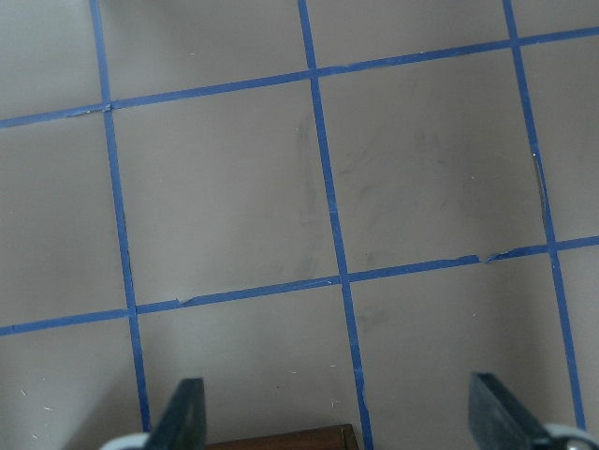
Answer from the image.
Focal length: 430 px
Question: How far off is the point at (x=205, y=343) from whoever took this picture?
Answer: About 48.8 centimeters from the camera.

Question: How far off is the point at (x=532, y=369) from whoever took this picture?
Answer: About 47.8 centimeters from the camera.

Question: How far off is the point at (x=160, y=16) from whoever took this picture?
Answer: About 50.6 centimeters from the camera.

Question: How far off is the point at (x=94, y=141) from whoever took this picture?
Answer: About 50.0 centimeters from the camera.

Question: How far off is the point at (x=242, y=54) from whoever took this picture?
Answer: About 50.2 centimeters from the camera.

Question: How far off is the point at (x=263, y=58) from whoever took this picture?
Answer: About 50.2 centimeters from the camera.

